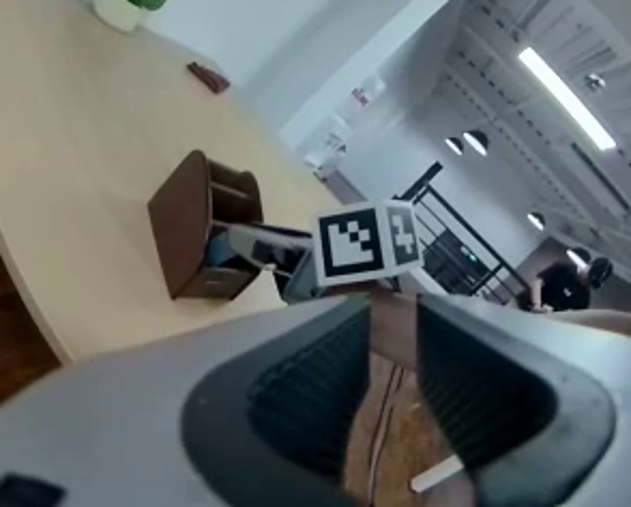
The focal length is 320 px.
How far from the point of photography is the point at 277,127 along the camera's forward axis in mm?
1454

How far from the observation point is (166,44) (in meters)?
0.831

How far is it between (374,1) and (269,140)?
876 millimetres

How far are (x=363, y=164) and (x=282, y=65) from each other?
2.195 meters

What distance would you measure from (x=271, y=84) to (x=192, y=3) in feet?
2.107

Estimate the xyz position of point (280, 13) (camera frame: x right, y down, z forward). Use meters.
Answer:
(-0.185, -0.888, 1.035)

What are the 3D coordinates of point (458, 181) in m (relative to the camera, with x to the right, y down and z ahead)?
(1.505, -0.710, 3.178)

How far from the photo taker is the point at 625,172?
205.8 centimetres

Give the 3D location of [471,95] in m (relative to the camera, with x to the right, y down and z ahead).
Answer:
(1.629, -1.619, 2.868)

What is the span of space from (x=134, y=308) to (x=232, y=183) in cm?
19.3

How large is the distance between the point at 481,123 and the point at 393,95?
102.6cm

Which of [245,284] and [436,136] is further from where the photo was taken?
[436,136]

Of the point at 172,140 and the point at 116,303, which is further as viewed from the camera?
the point at 172,140

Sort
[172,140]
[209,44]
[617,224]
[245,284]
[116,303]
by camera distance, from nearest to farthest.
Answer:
[116,303], [245,284], [172,140], [209,44], [617,224]

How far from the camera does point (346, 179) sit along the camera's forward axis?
352.1 centimetres

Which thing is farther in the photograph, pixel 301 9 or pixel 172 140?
pixel 301 9

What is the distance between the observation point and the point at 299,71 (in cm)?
134.2

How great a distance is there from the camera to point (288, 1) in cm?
99.2

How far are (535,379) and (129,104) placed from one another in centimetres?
67.9

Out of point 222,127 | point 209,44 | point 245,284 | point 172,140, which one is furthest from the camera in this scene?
point 209,44

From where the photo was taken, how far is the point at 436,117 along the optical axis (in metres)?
3.047

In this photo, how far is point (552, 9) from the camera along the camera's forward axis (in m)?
1.386

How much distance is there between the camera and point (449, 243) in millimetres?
3205
